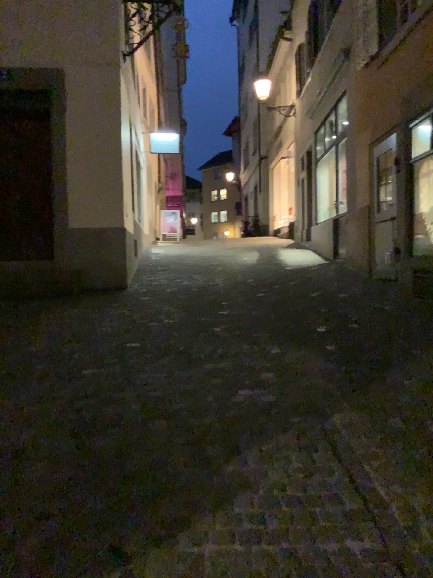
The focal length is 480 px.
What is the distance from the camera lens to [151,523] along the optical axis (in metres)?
1.90

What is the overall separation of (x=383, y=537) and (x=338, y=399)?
1301mm

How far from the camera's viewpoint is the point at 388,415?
2865mm

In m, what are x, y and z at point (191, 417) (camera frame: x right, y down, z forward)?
(-0.14, 0.80, 2.83)

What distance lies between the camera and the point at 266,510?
199 centimetres

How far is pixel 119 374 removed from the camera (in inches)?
137

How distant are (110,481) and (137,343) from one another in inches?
81.2

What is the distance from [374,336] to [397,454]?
6.86ft

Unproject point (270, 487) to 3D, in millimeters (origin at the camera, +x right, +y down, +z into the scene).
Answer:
(249, 924, 2148)

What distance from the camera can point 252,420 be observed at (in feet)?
9.26

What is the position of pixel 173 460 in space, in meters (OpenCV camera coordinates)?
(-0.21, 0.88, 2.37)

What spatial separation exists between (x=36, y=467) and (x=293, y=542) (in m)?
1.24

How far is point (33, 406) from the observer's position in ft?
9.58

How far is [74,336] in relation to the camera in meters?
4.35

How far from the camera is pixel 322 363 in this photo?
3.80 m

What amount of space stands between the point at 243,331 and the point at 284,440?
2.10 m

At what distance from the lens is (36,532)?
1.83 m
